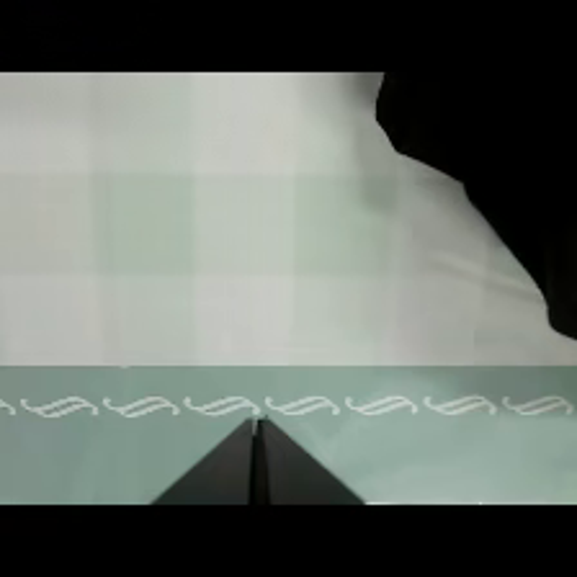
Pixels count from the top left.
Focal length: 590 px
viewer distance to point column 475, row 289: 10.4 inches
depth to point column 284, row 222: 9.8 inches
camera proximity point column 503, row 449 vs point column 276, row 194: point column 276, row 194
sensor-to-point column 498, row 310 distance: 10.5 inches
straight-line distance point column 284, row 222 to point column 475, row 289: 3.6 inches
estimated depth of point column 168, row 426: 10.9 inches
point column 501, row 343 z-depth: 10.7 inches
